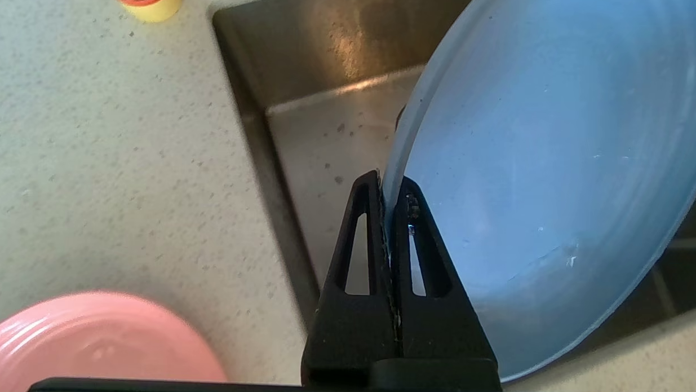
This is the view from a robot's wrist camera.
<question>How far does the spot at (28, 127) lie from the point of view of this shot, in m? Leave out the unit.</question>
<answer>0.296</answer>
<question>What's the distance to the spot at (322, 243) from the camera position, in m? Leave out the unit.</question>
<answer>0.505</answer>
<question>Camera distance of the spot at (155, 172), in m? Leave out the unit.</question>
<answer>0.294</answer>
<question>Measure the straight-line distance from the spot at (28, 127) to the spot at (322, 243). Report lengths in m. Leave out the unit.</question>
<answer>0.332</answer>
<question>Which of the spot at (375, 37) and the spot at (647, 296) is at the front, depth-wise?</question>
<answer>spot at (647, 296)</answer>
